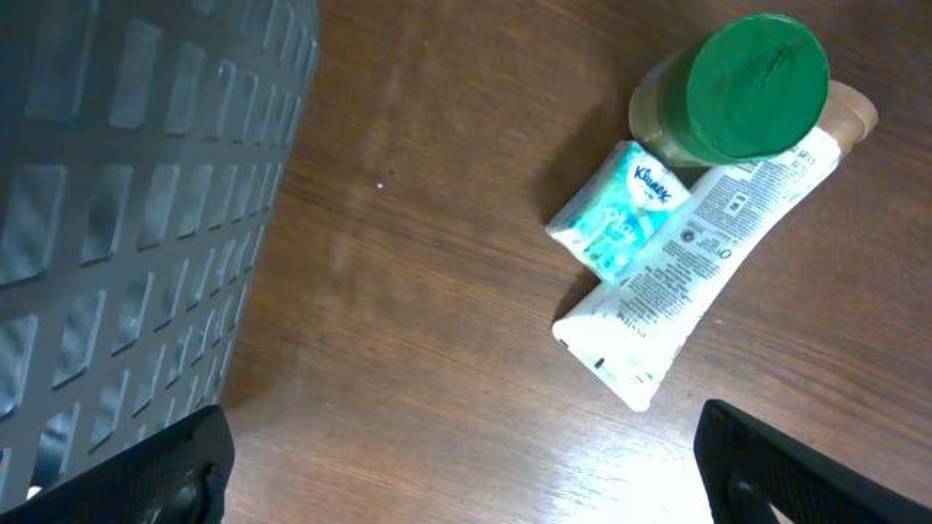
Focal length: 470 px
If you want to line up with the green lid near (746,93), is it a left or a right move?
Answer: right
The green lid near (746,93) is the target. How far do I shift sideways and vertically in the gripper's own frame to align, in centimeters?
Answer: 13.0 right / 4.7 up
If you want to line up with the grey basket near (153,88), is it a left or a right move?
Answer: left
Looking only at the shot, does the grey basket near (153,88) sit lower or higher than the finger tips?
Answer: higher
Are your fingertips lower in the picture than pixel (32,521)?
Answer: no
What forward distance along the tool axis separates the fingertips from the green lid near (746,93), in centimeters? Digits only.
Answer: 15.9
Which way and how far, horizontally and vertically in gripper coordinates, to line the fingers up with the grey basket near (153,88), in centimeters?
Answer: 8.0 left / 6.0 up
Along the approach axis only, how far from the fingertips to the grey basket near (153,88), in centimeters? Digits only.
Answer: 5.7
